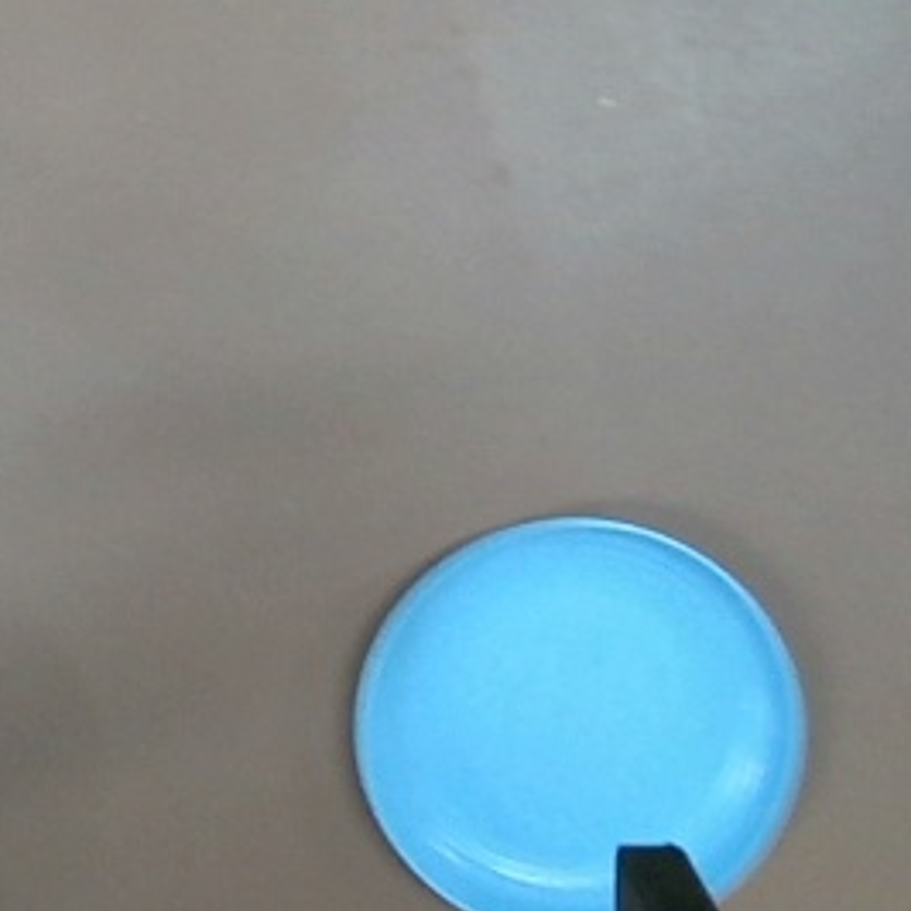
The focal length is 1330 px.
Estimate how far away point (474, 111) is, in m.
0.593
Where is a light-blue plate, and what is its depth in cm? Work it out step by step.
Location: (573, 690)
Opposite edges: (371, 807), (782, 645)
Span in pixels = √((782 − 371)² + (807 − 645)²) = 442 px
True span ≈ 19.9 cm
Distance from the camera = focal length × true span / span in pixels = 1330 × 19.9 / 442 = 59.9 cm
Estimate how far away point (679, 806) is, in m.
0.607
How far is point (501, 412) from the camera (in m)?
0.606
